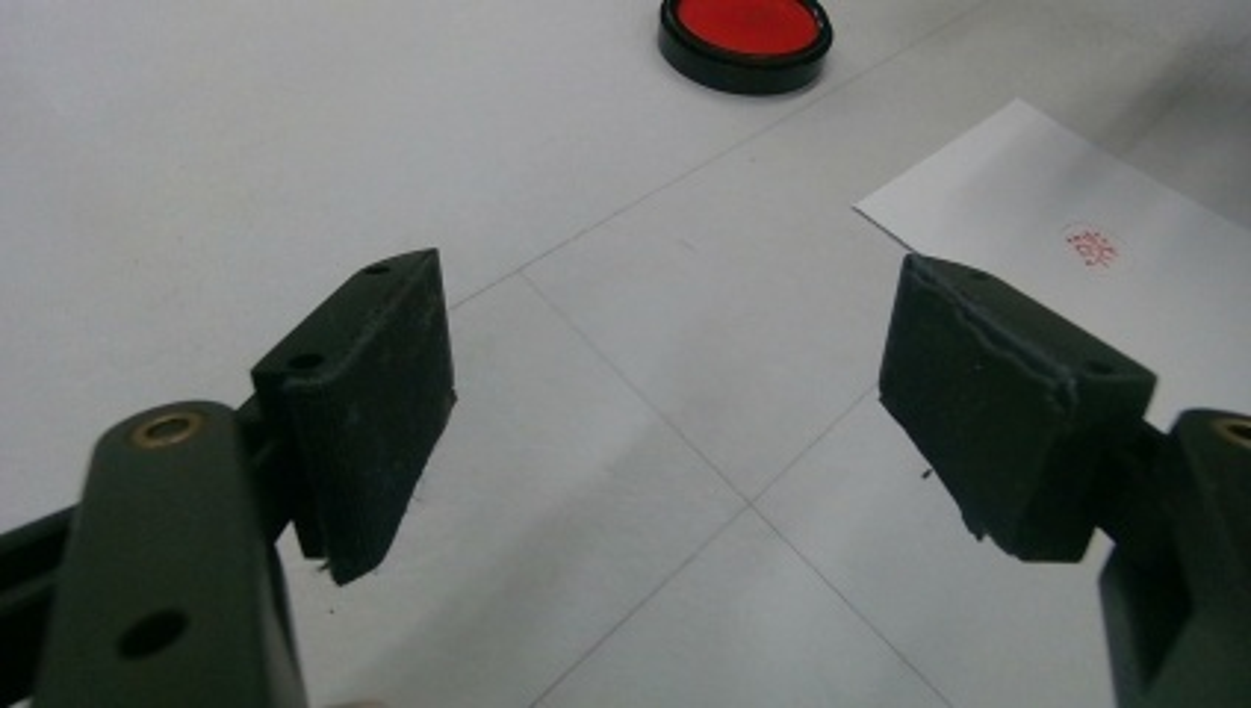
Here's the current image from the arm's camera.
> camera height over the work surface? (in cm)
13.8
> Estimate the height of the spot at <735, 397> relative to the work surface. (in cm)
0.0
